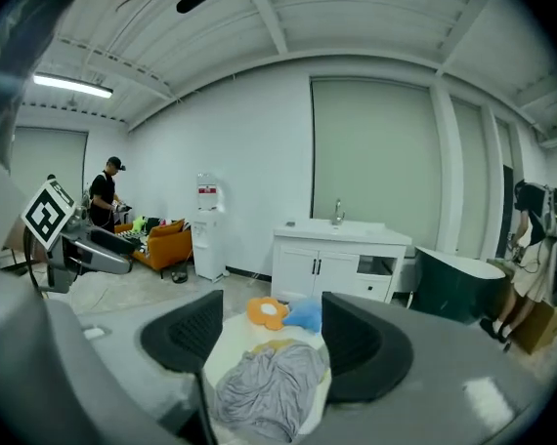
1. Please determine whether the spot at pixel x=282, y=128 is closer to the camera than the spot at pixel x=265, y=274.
Yes
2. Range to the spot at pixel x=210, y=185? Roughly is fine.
1.6 m
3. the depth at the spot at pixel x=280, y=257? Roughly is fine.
1.1 m
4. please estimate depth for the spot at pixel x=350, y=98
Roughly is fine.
1.3 m
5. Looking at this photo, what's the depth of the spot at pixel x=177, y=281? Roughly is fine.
1.5 m
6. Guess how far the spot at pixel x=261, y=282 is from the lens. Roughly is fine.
1.7 m
